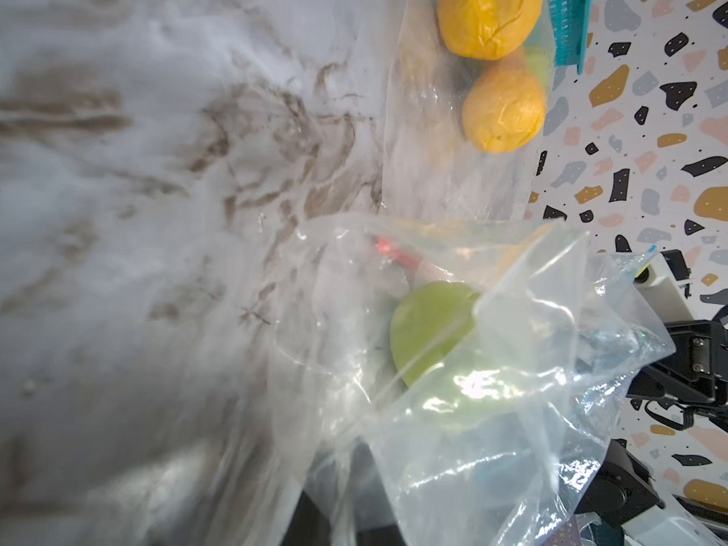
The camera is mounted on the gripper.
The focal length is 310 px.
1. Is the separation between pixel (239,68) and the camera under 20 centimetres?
Yes
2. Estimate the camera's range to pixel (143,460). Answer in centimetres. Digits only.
6.6
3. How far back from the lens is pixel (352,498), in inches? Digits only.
2.7
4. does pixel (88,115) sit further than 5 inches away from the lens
No
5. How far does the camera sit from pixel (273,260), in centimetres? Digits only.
10.2
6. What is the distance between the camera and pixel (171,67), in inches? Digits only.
3.0
